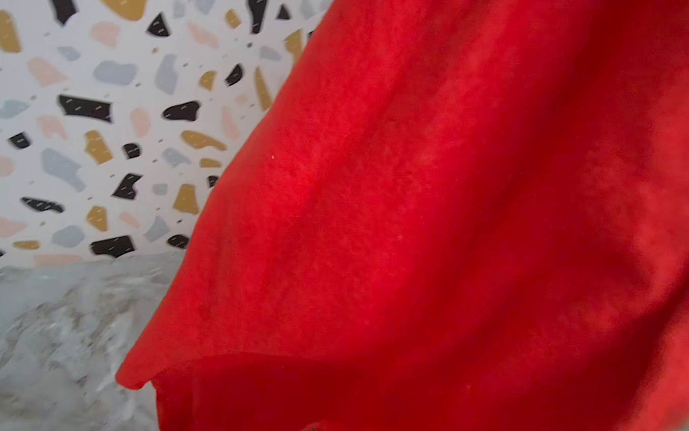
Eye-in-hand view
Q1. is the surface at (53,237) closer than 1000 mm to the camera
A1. Yes

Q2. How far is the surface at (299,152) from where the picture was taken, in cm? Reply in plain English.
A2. From the lens, the surface at (299,152) is about 14.6 cm away.

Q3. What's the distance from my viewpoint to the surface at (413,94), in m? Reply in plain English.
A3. The camera sees the surface at (413,94) at a depth of 0.133 m.

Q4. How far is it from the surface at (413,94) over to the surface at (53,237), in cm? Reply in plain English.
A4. The actual distance between the surface at (413,94) and the surface at (53,237) is close to 53.4 cm.

